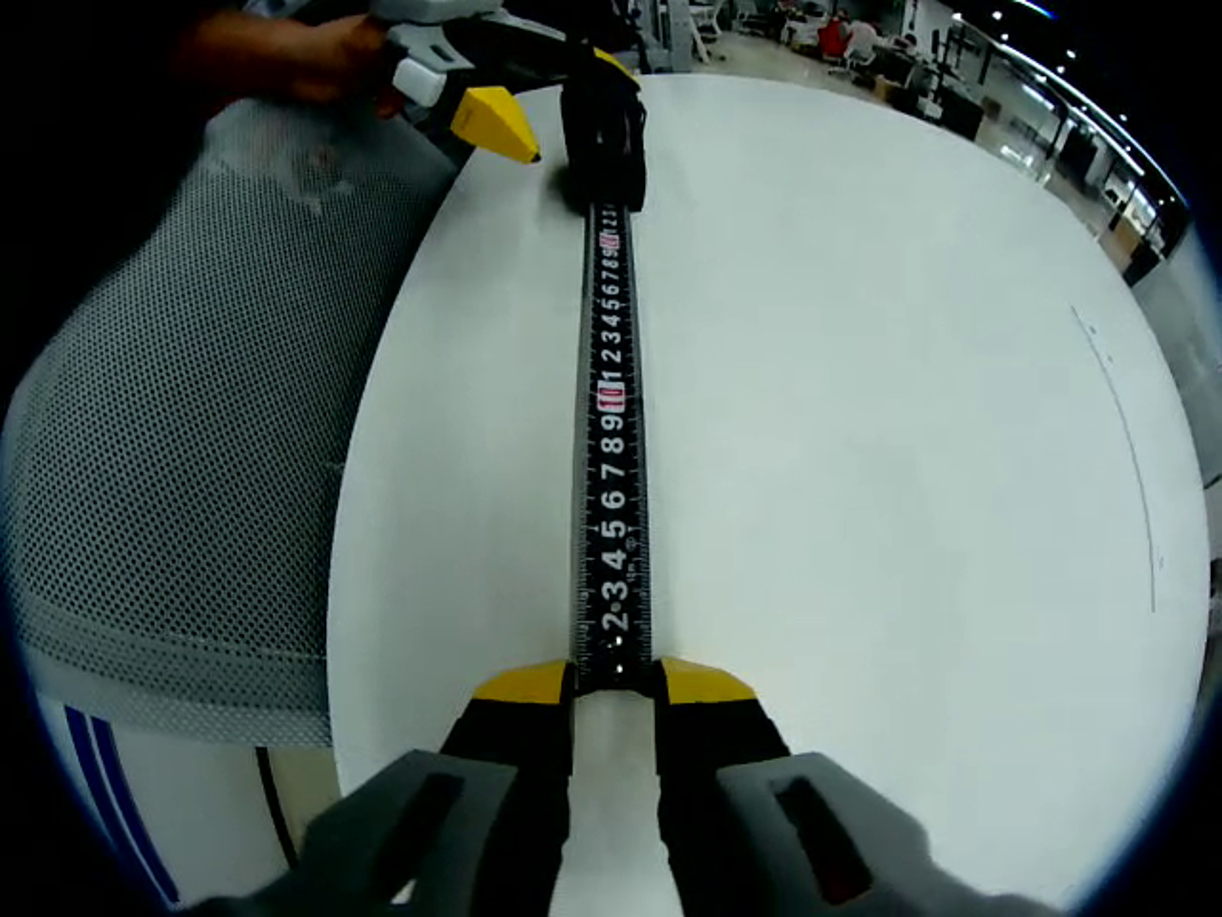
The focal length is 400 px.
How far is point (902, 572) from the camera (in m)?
0.128
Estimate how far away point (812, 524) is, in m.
0.139
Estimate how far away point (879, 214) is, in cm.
20.4
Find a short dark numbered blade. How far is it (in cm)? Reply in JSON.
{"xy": [613, 648], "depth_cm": 11.2}
